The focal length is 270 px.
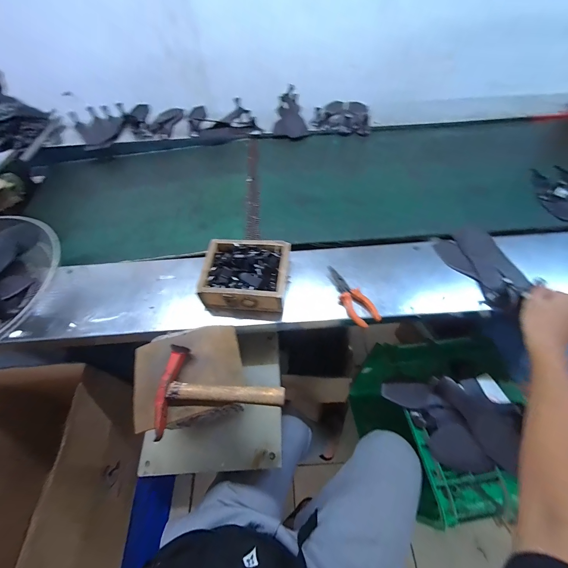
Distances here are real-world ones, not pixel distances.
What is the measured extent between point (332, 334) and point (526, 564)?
0.97 m

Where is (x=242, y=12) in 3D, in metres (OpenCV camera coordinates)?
(-0.228, -1.506, 1.490)

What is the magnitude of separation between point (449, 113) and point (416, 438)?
3.881 feet

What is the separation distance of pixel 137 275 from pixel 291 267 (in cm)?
39.7

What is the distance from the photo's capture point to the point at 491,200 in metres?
0.82

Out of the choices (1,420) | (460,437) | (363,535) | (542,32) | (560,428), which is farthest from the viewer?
(542,32)

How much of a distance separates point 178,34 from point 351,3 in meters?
0.98

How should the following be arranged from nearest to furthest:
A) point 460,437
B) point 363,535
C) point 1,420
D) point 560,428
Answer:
1. point 560,428
2. point 363,535
3. point 460,437
4. point 1,420

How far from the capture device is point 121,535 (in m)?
0.68

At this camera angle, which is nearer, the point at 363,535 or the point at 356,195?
the point at 363,535

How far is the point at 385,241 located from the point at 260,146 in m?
0.56

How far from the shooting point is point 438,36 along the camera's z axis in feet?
5.29

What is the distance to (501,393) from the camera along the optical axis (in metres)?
0.65

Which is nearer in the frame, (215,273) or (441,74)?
(215,273)

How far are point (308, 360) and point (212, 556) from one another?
32.82 inches

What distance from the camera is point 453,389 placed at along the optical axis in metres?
0.64

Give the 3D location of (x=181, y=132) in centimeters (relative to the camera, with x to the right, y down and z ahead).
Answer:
(-38.8, -57.0, 101.5)

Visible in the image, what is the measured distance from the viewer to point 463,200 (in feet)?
2.71

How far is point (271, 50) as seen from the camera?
5.337 ft

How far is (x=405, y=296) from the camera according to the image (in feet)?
2.00

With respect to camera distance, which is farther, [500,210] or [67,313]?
[500,210]

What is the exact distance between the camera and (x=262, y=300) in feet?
1.78

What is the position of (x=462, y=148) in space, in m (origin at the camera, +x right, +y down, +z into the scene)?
(0.647, -0.492, 0.973)
